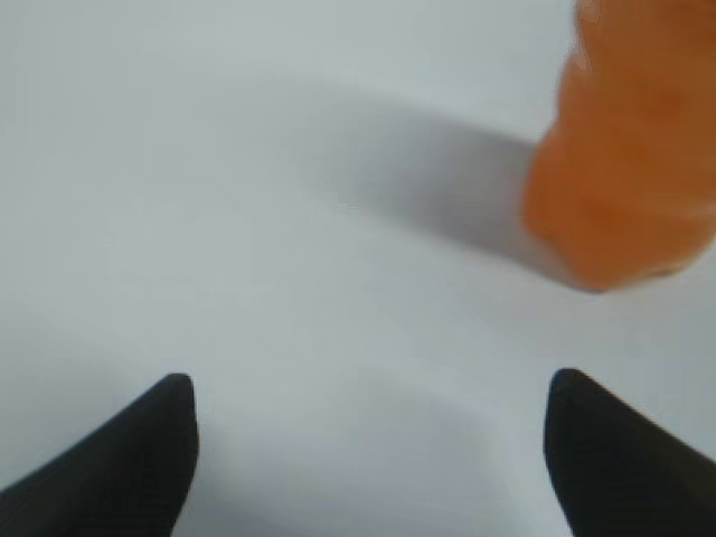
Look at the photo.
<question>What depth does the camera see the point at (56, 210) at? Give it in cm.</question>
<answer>About 22.7 centimeters.</answer>
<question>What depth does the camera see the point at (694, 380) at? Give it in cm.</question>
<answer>About 16.9 centimeters.</answer>
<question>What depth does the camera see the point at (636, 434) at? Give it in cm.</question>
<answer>About 9.0 centimeters.</answer>
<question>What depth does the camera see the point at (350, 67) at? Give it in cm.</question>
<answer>About 25.1 centimeters.</answer>
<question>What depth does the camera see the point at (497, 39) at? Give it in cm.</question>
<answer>About 25.3 centimeters.</answer>
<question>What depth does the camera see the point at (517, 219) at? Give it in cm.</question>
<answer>About 20.4 centimeters.</answer>
